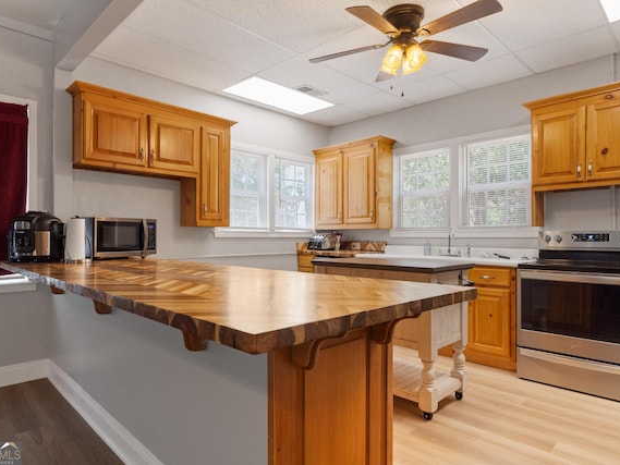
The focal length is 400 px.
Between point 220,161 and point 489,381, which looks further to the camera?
point 220,161

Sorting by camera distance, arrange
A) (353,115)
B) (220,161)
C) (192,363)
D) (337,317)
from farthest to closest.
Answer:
(353,115)
(220,161)
(192,363)
(337,317)

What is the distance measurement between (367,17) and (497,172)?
8.39ft

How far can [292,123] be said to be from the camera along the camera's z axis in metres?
5.18

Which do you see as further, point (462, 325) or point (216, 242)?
point (216, 242)

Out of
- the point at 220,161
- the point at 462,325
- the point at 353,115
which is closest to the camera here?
the point at 462,325

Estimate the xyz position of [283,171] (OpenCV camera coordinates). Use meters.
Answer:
(-0.34, -0.79, 5.15)

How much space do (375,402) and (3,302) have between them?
2.90m

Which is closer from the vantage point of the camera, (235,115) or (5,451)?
(5,451)

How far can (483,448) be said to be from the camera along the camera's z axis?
2.14 metres

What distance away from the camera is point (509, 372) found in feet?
10.9

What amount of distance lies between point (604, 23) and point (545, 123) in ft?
2.55

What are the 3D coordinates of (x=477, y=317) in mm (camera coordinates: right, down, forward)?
(1459, 741, 3503)

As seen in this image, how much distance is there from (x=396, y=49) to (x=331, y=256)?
2.82 meters

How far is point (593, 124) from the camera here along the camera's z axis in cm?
316

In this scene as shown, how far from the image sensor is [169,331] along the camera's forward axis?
1.64 meters

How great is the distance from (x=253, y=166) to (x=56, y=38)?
2.28m

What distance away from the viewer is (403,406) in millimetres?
2668

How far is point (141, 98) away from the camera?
333 centimetres

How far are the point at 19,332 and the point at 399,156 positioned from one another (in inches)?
166

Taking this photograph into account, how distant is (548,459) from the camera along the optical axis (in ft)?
6.68

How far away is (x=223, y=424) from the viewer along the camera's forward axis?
1.33m

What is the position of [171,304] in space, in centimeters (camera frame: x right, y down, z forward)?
(-36, 19, 103)
